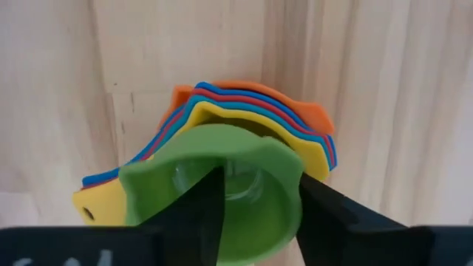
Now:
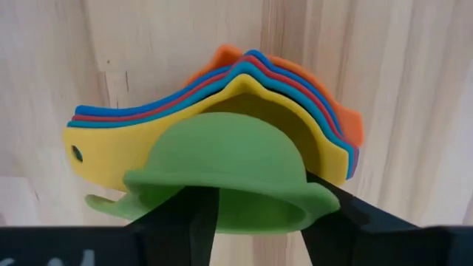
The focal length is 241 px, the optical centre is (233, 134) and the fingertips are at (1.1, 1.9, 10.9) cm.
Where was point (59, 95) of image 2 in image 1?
[66, 116]
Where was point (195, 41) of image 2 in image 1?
[199, 64]
